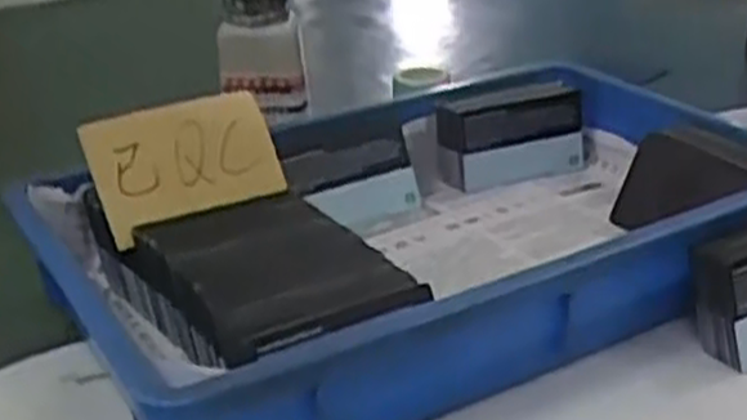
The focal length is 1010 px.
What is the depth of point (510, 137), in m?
0.638
